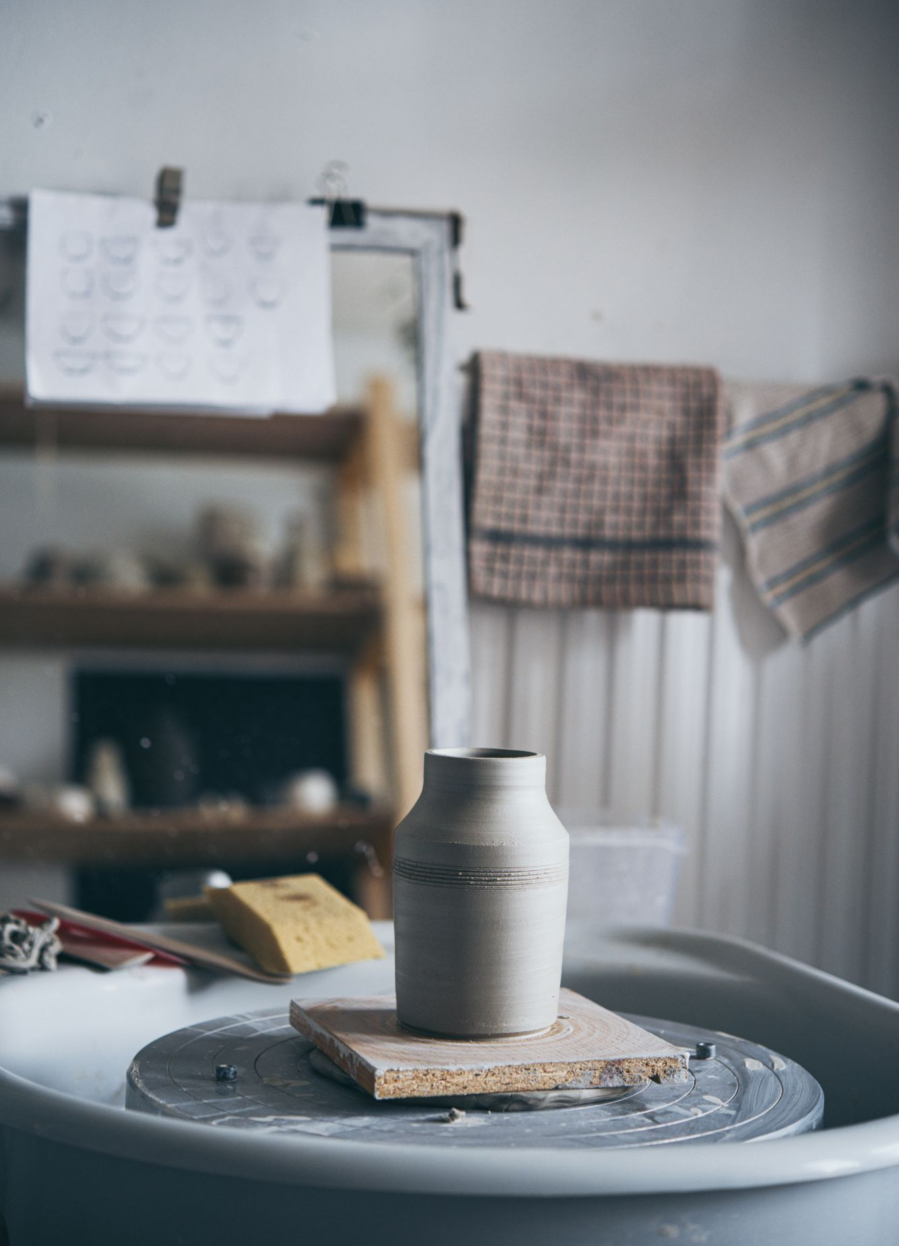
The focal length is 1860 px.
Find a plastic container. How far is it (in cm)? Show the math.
Position in the image: (621, 870)
Endpoints: (570, 846), (676, 892)
Apparent size = √((676 - 570)² + (892 - 846)²) = 116 px
Actual size ≈ 9.6 cm
Distance = focal length · actual size / apparent size = 1860 · 9.6 / 116 = 153.9 cm
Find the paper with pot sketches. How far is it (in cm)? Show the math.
Position in the image: (180, 306)
Endpoints: (27, 290), (329, 318)
Apparent size = √((329 - 27)² + (318 - 290)²) = 303 px
Actual size ≈ 25.9 cm
Distance = focal length · actual size / apparent size = 1860 · 25.9 / 303 = 159.0 cm
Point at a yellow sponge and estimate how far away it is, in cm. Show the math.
Position in the image: (294, 923)
Endpoints: (209, 902), (380, 945)
Apparent size = √((380 - 209)² + (945 - 902)²) = 176 px
Actual size ≈ 11.1 cm
Distance = focal length · actual size / apparent size = 1860 · 11.1 / 176 = 117.3 cm
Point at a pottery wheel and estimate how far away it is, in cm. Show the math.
Position in the image: (350, 1112)
Endpoints: (131, 1083), (818, 1108)
Apparent size = √((818 - 131)² + (1108 - 1083)²) = 687 px
Actual size ≈ 36.1 cm
Distance = focal length · actual size / apparent size = 1860 · 36.1 / 687 = 97.7 cm
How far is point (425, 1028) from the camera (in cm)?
100.2
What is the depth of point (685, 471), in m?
1.686
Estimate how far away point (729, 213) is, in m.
1.761
